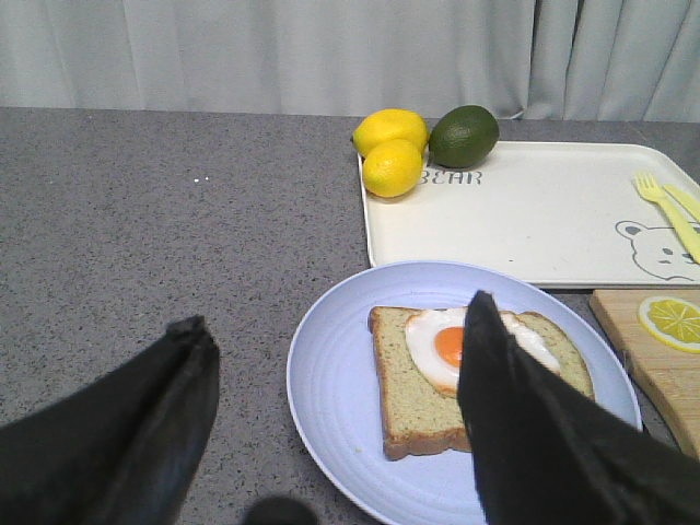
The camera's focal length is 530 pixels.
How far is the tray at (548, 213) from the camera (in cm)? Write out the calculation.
Real span ≈ 31.1 cm
Opposite edges: (364, 212), (662, 217)
Apparent span = √((662 - 364)² + (217 - 212)²) = 298 px
Distance = focal length · real span / apparent span = 530 · 31.1 / 298 = 55.3 cm
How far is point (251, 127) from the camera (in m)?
0.701
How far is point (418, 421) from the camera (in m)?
0.328
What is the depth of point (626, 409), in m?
0.340
